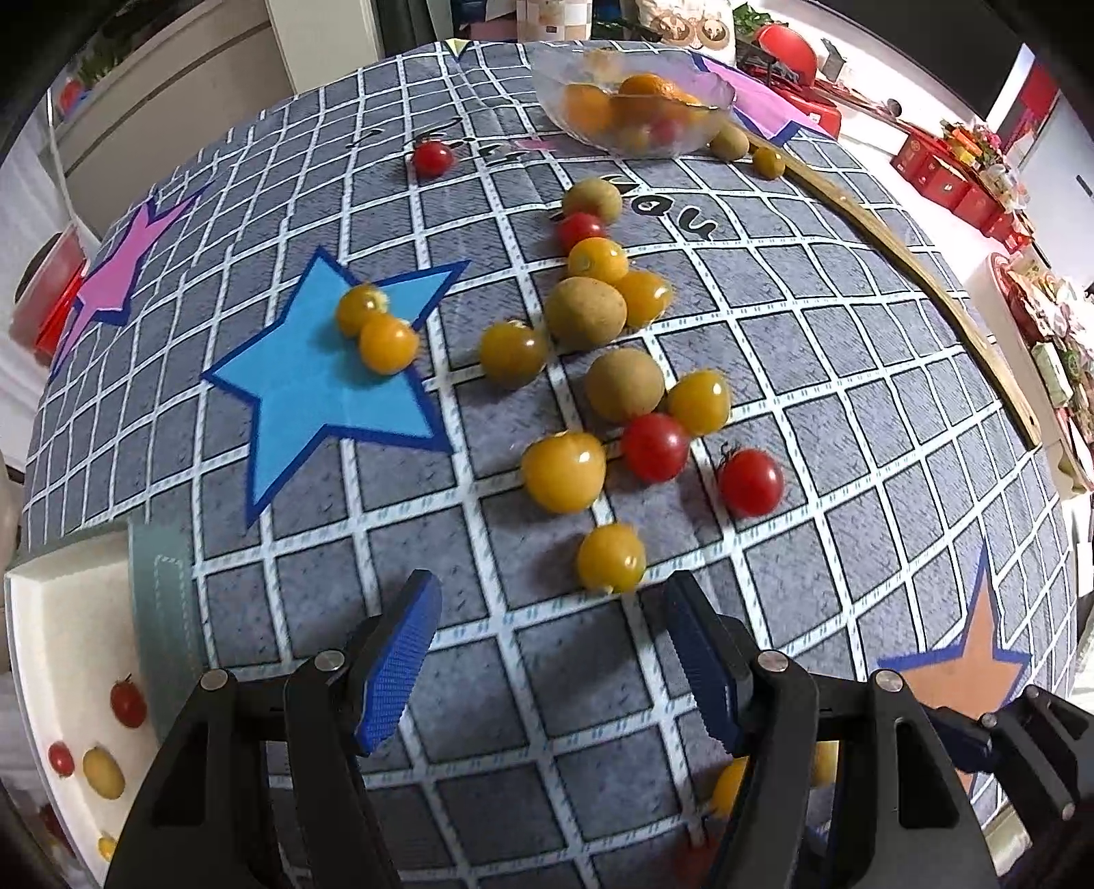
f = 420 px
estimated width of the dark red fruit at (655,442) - 0.020 m.
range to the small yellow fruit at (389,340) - 0.133 m.
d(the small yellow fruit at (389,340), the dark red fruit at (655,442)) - 0.094 m.
